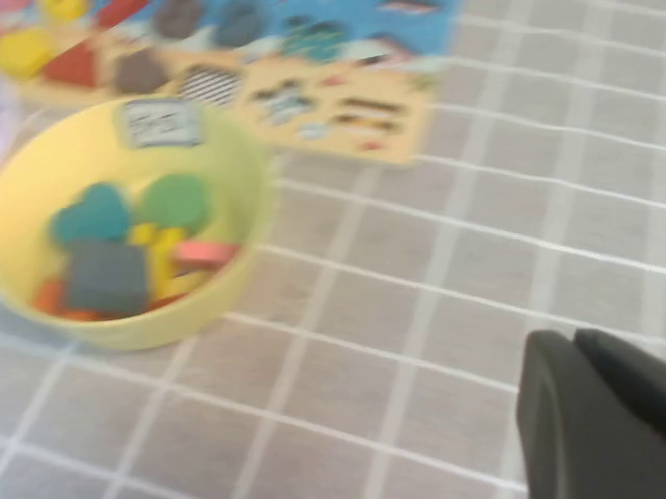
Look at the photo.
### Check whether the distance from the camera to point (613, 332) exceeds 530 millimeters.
No.

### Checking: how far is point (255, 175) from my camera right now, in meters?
Roughly 0.284 meters.

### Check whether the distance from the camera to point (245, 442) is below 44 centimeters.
Yes.

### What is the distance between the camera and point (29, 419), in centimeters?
Around 26.0 centimeters.

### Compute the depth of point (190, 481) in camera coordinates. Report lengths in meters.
It's roughly 0.244 meters from the lens.

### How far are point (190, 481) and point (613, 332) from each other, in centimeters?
About 18.6 centimeters.

